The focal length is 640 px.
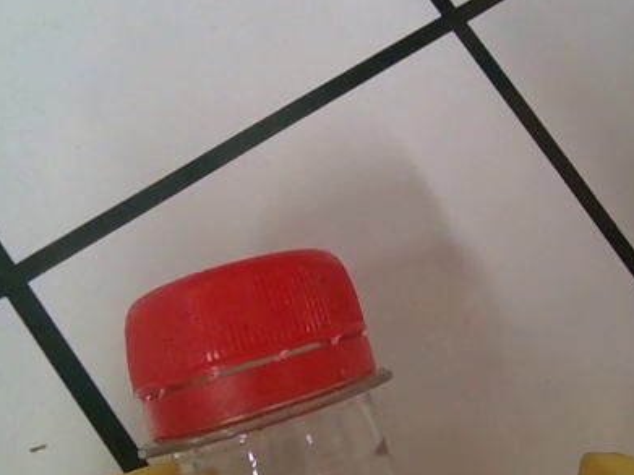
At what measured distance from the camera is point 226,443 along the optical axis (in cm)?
7.9

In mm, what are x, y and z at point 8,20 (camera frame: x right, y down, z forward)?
(-57, -40, 125)

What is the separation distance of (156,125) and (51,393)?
0.166ft

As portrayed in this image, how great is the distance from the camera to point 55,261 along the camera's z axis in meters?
0.116

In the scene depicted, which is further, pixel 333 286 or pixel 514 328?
pixel 514 328

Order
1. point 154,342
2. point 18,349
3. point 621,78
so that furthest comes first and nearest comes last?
point 621,78 → point 18,349 → point 154,342

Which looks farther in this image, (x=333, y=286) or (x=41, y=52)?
(x=41, y=52)

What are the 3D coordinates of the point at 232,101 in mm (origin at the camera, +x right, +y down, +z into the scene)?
(-16, -26, 126)

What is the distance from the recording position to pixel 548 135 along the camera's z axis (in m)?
0.132

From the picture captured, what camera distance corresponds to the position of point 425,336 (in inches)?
4.70

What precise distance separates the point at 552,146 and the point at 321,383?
0.082 m

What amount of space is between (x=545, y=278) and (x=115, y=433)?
84 millimetres

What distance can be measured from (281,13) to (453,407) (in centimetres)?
8.5

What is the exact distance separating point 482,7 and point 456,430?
0.089m

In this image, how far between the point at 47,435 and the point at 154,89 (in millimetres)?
64

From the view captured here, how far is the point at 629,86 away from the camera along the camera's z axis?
137 mm

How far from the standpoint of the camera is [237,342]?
7.6 centimetres

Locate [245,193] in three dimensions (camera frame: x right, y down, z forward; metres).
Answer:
(-0.013, -0.008, 0.122)

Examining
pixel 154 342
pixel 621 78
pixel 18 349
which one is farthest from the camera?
pixel 621 78

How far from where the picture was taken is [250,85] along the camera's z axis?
127mm

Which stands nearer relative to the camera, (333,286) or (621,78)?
(333,286)

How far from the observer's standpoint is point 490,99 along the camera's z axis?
0.132 meters

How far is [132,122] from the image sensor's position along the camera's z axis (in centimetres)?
12.3
